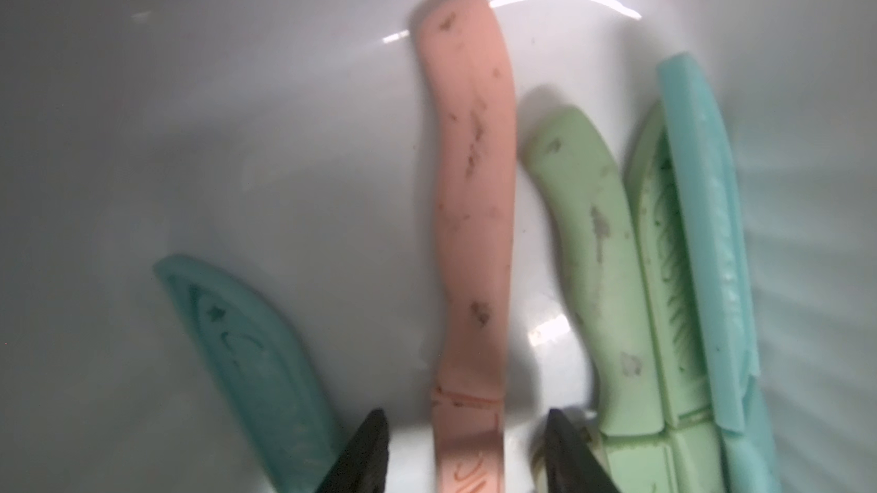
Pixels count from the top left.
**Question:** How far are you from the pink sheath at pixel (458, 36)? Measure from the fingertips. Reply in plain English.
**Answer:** Around 9.0 cm to the pink sheath at pixel (458, 36).

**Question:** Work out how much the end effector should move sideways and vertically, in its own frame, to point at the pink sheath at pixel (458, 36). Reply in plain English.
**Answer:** To line the gripper up with the pink sheath at pixel (458, 36) in its own frame, it should move 0.1 cm to the left and 8.8 cm up.

